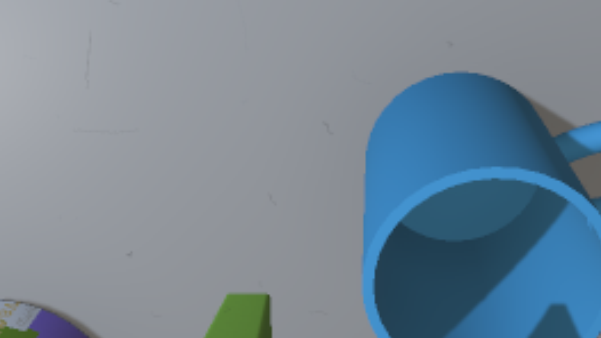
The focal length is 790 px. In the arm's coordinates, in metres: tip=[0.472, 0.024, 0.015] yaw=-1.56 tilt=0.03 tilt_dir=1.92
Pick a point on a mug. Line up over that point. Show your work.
Mug: pixel (499, 243)
Going straight down, the gripper lands at: (451, 184)
Gap right in the image ≈ 0.026 m
Gap up in the image ≈ -0.053 m
Image right, in the arm's axes = (cos(yaw), sin(yaw)) = (cos(-1.56), sin(-1.56)) = (0.011, -1.000)
Image up, in the arm's axes = (-sin(yaw), cos(yaw)) = (1.000, 0.011)
Move = gap right · image right + gap up · image up = 0.026 · (0.011, -1.000) + (-0.053) · (1.000, 0.011) = (-0.053, -0.027) m
New position = tip + move = (0.472, 0.024) + (-0.053, -0.027) = (0.419, -0.003) m
Distance to move = √((-0.053)² + (-0.027)²) = 0.059 m
Lined up before moving (within 0.02 m)? 0.059 ≥ 0.02, so no
